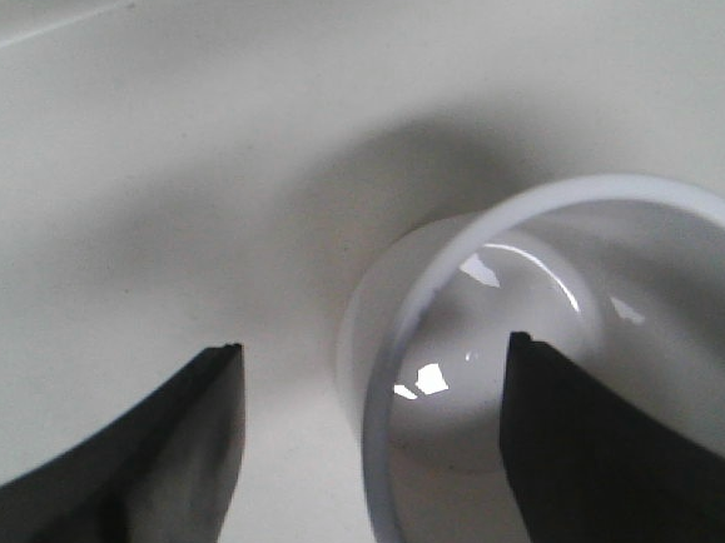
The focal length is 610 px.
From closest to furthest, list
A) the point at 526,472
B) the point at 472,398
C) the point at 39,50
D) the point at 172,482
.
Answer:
the point at 172,482 → the point at 526,472 → the point at 39,50 → the point at 472,398

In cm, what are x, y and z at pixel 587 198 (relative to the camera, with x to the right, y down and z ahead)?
(4.3, -1.4, 11.5)

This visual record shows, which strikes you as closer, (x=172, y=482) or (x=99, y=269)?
(x=172, y=482)

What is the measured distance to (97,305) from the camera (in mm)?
175

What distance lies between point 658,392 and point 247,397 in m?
0.12

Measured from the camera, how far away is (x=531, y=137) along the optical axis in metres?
0.19

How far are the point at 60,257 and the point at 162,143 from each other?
42 mm

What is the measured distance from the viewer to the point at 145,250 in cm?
17.6

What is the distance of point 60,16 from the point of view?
0.17m

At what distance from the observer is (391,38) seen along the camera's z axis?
18.2 cm

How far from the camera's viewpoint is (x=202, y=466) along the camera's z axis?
98 mm

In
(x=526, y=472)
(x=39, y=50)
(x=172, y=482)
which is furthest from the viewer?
(x=39, y=50)

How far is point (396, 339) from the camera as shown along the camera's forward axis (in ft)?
0.34

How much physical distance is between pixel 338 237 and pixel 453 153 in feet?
0.14

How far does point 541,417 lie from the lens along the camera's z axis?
0.10m

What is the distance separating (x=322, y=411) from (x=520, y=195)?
100mm

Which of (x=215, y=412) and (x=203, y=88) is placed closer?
(x=215, y=412)

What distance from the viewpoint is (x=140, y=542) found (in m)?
0.08

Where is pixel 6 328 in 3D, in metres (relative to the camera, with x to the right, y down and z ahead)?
(-0.097, 0.015, 0.172)

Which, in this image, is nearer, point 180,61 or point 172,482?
point 172,482

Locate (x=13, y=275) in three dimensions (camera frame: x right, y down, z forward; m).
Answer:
(-0.095, 0.001, 0.172)

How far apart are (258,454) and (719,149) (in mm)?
175

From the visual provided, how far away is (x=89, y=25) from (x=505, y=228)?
131 millimetres
